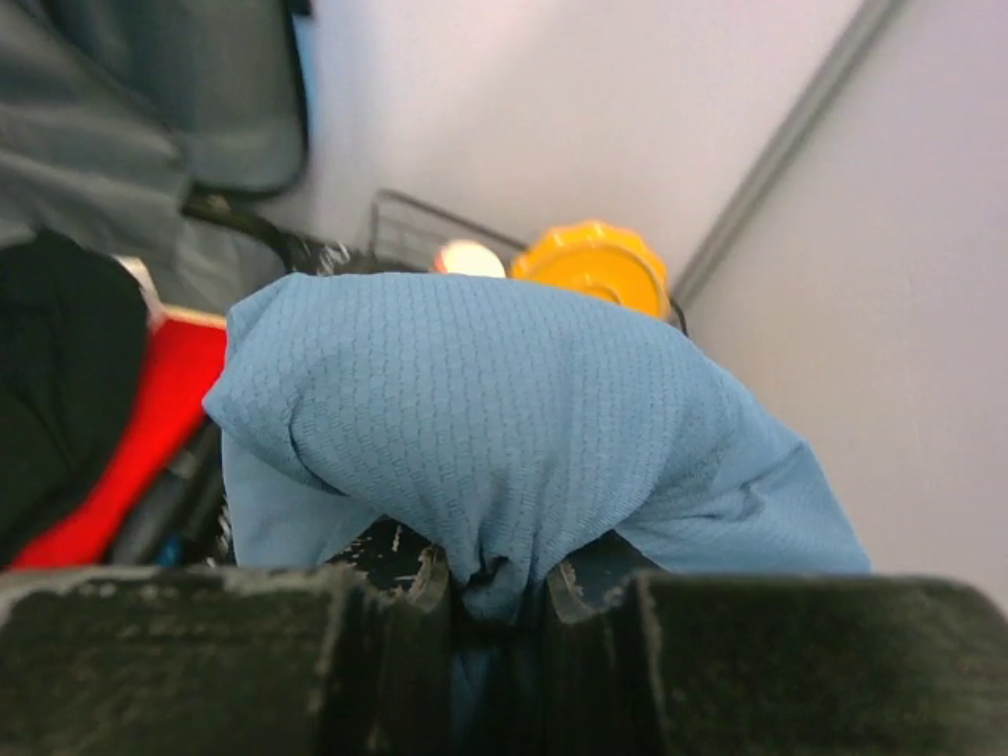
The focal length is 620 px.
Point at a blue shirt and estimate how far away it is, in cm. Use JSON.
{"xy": [504, 426], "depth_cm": 8.4}
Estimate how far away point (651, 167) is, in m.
0.69
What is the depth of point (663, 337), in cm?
10.6
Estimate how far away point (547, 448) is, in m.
0.09
